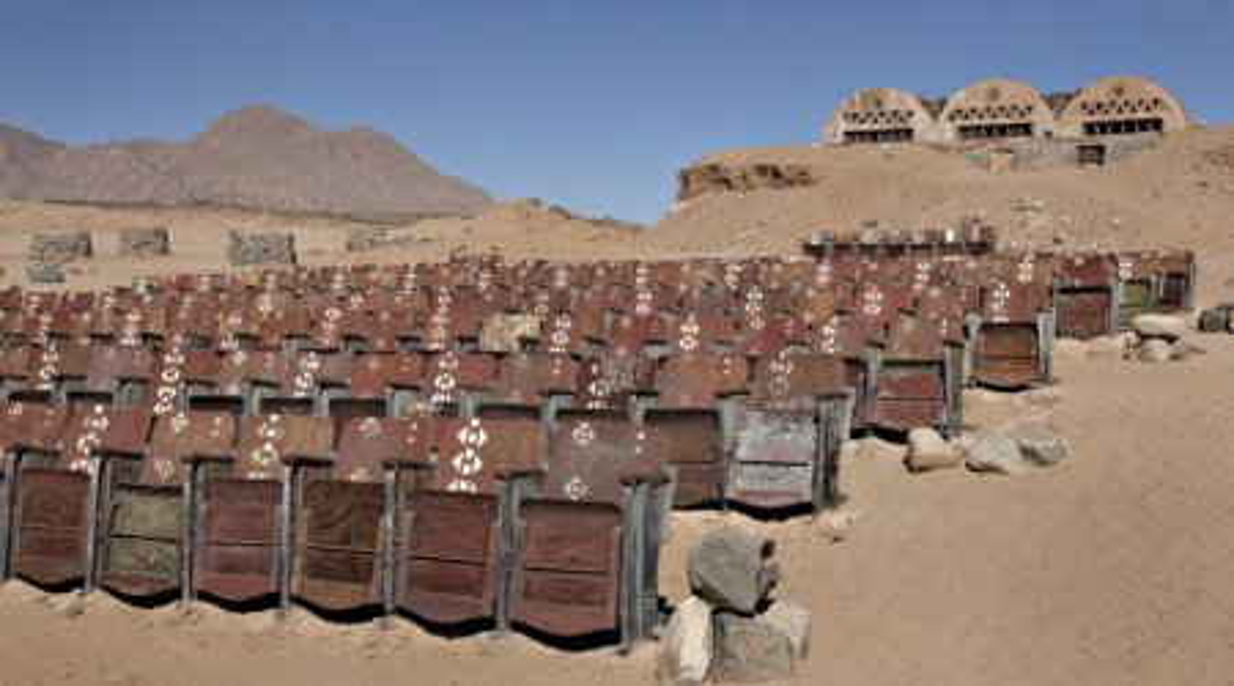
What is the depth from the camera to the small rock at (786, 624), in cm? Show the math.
Opposite edges: (766, 608), (808, 652)
Real size across the line of sight ~ 33.1 cm
Size in pixels = sqrt((808 - 766)**2 + (652 - 608)**2) = 61 px
Focal length ~ 1220 px
Distance = focal length * real size / size in pixels = 1220 * 33.1 / 61 = 662.0 cm
